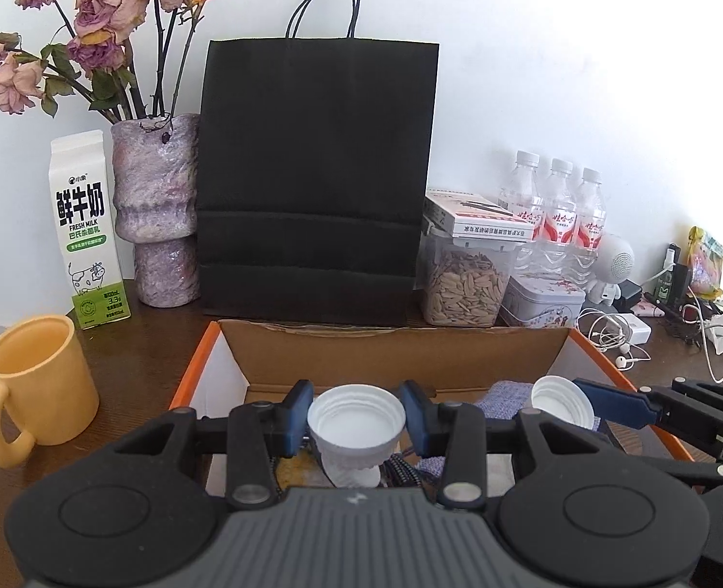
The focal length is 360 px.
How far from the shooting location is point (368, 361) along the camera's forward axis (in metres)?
0.296

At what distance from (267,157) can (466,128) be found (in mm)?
272

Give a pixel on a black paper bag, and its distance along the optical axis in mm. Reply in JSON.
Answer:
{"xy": [317, 190], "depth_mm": 370}

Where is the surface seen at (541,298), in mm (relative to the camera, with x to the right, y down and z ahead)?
(223, 5, 408)

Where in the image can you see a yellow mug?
(32, 383)

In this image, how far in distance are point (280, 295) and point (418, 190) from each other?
19.6 cm

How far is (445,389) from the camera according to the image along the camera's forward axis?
0.319 m

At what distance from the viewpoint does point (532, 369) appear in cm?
32.1

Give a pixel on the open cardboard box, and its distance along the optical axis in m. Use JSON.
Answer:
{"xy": [399, 359], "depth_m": 0.297}

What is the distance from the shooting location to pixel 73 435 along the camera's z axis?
0.208 metres

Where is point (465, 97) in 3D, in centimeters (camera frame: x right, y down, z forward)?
(14.2, -26.7, 42.5)

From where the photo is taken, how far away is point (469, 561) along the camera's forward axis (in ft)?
0.135

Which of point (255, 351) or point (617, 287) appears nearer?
point (255, 351)

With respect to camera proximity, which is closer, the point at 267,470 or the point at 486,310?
the point at 267,470

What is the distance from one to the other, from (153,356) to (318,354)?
0.186 metres

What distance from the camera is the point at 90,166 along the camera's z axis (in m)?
0.294

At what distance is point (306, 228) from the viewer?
38.6cm

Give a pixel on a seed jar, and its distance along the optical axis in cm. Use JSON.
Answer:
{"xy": [466, 286], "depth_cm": 41.3}

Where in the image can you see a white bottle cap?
[356,417]

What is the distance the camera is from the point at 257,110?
1.096ft

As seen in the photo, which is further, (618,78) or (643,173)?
(643,173)

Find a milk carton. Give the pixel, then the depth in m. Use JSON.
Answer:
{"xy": [87, 228], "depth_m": 0.315}

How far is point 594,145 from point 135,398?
68.6 cm
